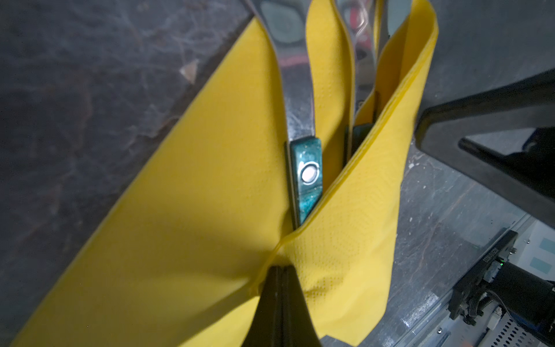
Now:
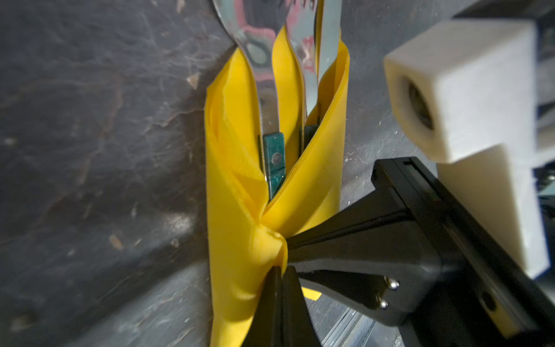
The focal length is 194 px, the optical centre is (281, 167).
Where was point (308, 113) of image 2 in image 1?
[359, 107]
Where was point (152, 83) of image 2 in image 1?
[131, 80]
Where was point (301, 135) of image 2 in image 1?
[347, 138]
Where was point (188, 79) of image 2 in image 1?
[182, 70]
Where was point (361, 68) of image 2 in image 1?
[444, 35]
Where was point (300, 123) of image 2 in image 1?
[347, 122]
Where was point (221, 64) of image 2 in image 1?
[228, 45]
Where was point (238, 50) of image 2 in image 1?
[255, 22]
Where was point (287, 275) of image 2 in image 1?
on the gripper
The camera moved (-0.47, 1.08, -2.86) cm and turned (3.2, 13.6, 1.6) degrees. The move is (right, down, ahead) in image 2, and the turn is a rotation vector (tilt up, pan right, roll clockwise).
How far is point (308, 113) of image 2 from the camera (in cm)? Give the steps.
In image 1: (359, 107)
Lens distortion: small
Corrected for the turn = (359, 107) rotated by (-3.2, -13.6, -1.6) degrees = (307, 121)
Shift in y = 121 - 113 = 8 px, too small to triangulate
Depth by eye ~ 11.5 cm
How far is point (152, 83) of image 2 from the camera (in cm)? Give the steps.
In image 1: (131, 80)
Lens distortion: small
Corrected for the turn = (131, 80) rotated by (-3.2, -13.6, -1.6) degrees = (42, 78)
Shift in x = 42 - 152 = -110 px
Pixels from centre = 42 - 281 = -239 px
Depth = (focal length * move right - pixels from centre * move ahead) / shift = (194 * (-0.47) - (-239) * (-2.86)) / (-110) = (-91.18 - 683.54) / (-110) = -774.72 / (-110) = 7.0 cm
